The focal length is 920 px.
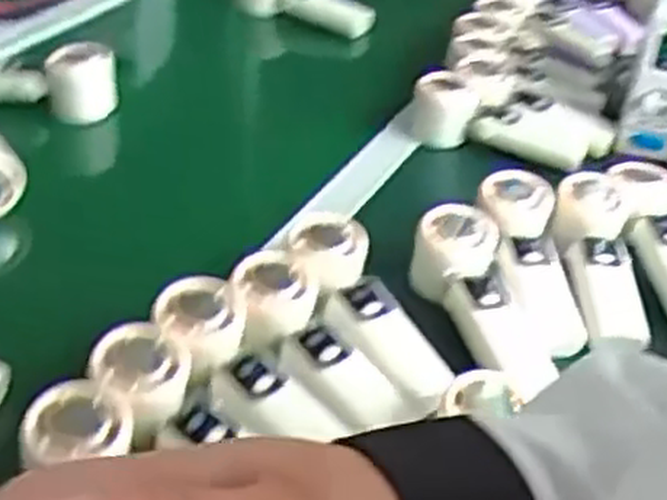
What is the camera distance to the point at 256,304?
0.60 m

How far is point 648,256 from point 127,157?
0.76 meters

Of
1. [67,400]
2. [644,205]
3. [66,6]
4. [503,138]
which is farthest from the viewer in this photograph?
[66,6]

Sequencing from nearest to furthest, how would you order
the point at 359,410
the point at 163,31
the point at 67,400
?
the point at 67,400 < the point at 359,410 < the point at 163,31

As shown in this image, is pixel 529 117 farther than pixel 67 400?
Yes

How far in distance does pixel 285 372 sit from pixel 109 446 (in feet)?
0.40

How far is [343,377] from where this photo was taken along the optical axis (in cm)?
57.5

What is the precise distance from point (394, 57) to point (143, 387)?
664 millimetres

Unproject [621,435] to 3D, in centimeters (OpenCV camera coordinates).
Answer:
(8.4, 5.4, 26.8)

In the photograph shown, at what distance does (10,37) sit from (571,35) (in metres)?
0.65

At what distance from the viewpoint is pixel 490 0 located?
3.455ft

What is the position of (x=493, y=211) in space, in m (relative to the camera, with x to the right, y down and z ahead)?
(0.125, -0.030, 0.717)

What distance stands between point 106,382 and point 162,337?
46 millimetres

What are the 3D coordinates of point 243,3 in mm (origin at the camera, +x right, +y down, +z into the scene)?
(-109, -299, 1118)

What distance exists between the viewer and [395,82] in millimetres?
1116

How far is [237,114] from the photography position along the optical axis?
1.31 meters

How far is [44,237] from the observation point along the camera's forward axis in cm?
78.0

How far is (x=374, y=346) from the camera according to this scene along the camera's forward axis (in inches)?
23.67

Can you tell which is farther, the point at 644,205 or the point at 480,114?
the point at 480,114

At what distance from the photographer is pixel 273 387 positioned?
22.16 inches

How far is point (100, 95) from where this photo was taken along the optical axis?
0.87 meters

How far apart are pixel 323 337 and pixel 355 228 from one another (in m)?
0.10

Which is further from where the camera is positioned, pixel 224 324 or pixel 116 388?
pixel 224 324
